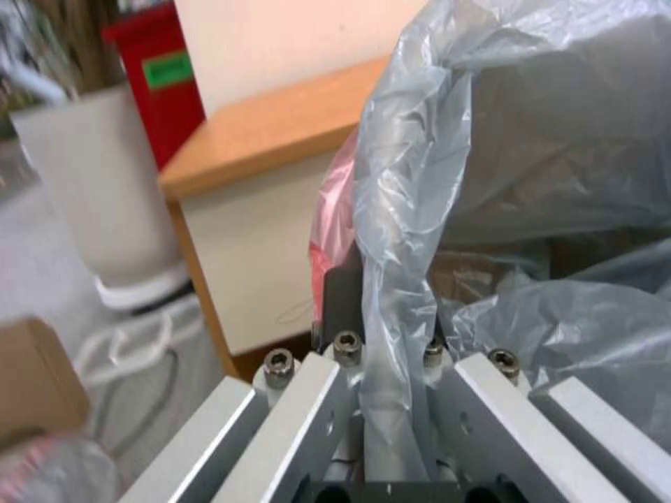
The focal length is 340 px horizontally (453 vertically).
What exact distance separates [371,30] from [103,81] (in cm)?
67.6

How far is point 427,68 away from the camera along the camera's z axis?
0.123 metres

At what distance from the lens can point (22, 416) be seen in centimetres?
67.4

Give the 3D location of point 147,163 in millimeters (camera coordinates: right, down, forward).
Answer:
(-474, -168, 852)

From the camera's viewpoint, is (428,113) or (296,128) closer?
(428,113)

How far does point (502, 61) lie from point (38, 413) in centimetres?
91.4

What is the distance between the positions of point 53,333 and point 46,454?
231 millimetres

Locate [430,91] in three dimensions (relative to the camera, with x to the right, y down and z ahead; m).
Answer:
(0.033, -0.042, 0.120)

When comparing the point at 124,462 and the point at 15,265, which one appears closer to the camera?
the point at 124,462

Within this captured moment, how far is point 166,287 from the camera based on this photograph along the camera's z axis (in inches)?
38.44

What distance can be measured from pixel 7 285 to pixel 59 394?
1067 millimetres

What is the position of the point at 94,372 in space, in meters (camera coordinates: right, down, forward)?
(-0.616, 0.229, 0.860)

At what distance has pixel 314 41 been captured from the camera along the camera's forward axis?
56.7cm

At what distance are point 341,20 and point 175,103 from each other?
1.255ft

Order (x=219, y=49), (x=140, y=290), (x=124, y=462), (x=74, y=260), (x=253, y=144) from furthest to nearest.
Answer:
(x=74, y=260)
(x=140, y=290)
(x=124, y=462)
(x=219, y=49)
(x=253, y=144)

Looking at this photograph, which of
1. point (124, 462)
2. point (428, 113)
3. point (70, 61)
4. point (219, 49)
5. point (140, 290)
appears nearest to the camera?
point (428, 113)

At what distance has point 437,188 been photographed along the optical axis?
0.391ft

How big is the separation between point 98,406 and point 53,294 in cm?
69.3

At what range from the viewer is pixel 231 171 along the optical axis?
11.49 inches

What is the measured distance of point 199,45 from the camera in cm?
54.3

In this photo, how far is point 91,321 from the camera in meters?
1.059

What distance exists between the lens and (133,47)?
664mm

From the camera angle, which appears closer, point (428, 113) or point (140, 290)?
point (428, 113)
